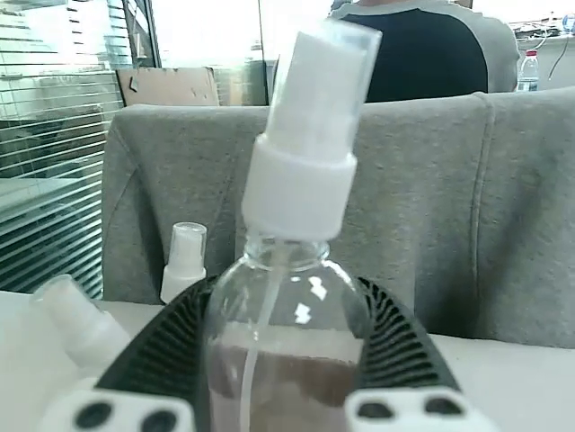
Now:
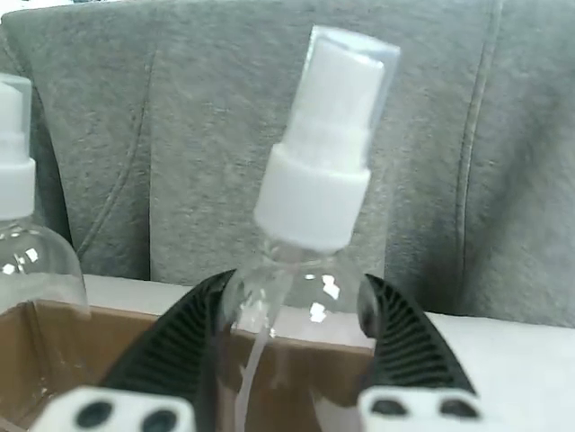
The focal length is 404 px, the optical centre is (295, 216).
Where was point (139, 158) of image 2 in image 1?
[223, 219]
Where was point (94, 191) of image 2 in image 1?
hidden
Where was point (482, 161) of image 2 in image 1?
[488, 220]
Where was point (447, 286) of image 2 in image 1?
[465, 313]
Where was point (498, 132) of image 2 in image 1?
[496, 202]
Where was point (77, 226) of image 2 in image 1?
hidden
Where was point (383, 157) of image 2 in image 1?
[409, 222]
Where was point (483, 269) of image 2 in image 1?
[491, 302]
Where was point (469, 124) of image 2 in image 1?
[474, 196]
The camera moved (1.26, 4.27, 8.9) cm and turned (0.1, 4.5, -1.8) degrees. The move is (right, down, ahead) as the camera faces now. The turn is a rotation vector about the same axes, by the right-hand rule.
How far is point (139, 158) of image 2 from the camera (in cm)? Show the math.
Same point in image 1: (223, 219)
Lens distortion: small
Without the rotation = (223, 219) rotated by (-0.1, -4.5, 1.8) degrees = (190, 217)
Parallax in y = 217 - 158 = 59 px
Pixels from centre = 217 - 216 = 1 px
Depth = (focal length × move down - pixels from centre × move ahead) / parallax = (404 × 4.27 - 1 × 8.9) / 59 = (1725.08 - 8.9) / 59 = 1716.18 / 59 = 29.1 cm
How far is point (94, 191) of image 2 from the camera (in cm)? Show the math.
Same point in image 1: hidden, so can't triangulate
Depth by eye ≈ 30.6 cm
